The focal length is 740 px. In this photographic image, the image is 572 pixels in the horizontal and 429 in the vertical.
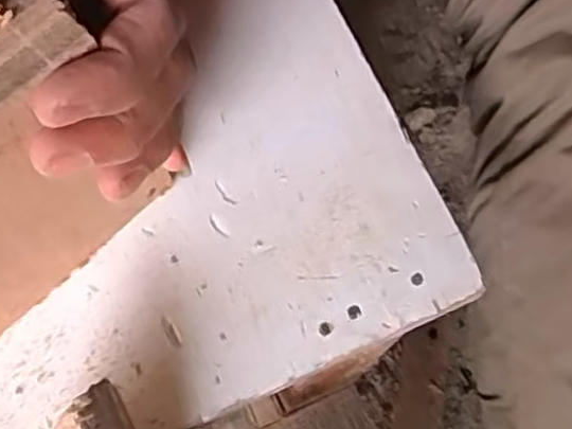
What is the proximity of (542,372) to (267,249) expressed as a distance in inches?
5.76

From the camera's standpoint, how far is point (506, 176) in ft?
1.068

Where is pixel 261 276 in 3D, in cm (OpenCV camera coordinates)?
(-0.9, 2.3, 26.9)

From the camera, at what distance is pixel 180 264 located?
0.271 meters

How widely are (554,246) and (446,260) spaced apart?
6.9cm

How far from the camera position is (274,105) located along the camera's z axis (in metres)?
0.290

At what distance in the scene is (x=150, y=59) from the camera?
184 mm

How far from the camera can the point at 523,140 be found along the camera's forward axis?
0.325m

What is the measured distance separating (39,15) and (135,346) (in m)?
0.125

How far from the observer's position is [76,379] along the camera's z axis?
0.836 feet

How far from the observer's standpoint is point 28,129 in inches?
7.12

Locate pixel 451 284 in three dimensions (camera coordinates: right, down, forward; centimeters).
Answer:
(6.0, 2.6, 26.7)

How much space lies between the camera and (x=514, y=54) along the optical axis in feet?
1.042

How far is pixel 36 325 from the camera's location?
10.30 inches

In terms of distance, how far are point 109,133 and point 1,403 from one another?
0.392ft

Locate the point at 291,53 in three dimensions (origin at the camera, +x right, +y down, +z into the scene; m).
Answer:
(0.002, -0.063, 0.298)
